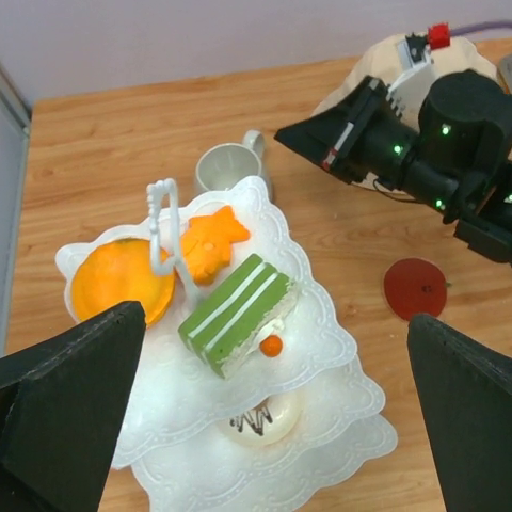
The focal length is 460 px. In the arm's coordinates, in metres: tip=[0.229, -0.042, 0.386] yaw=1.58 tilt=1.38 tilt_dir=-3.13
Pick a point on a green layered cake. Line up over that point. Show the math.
Green layered cake: pixel (251, 299)
Going straight down, the gripper lands at: (290, 430)
Error right in the picture ≈ -0.020 m
Error up in the picture ≈ 0.048 m
Picture right, in the arm's axes = (cos(yaw), sin(yaw)) = (cos(1.58), sin(1.58)) = (-0.009, 1.000)
Picture up, in the arm's axes = (-sin(yaw), cos(yaw)) = (-1.000, -0.009)
Move = error right × picture right + error up × picture up = -0.020 × (-0.009, 1.000) + 0.048 × (-1.000, -0.009) = (-0.048, -0.020) m
Target = tip + move = (0.229, -0.042) + (-0.048, -0.020) = (0.181, -0.062) m
Distance to move = √((-0.048)² + (-0.020)²) = 0.052 m
Lined up already (within 0.02 m)? 0.052 ≥ 0.02, so no
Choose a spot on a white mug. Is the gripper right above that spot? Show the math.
White mug: pixel (229, 162)
Going straight down, the gripper lands at: (290, 430)
Error right in the picture ≈ -0.076 m
Error up in the picture ≈ 0.319 m
Picture right, in the arm's axes = (cos(yaw), sin(yaw)) = (cos(1.58), sin(1.58)) = (-0.009, 1.000)
Picture up, in the arm's axes = (-sin(yaw), cos(yaw)) = (-1.000, -0.009)
Move = error right × picture right + error up × picture up = -0.076 × (-0.009, 1.000) + 0.319 × (-1.000, -0.009) = (-0.318, -0.079) m
Target = tip + move = (0.229, -0.042) + (-0.318, -0.079) = (-0.089, -0.121) m
Distance to move = √((-0.318)² + (-0.079)²) = 0.328 m
Lined up (within 0.02 m)? 0.328 ≥ 0.02, so no
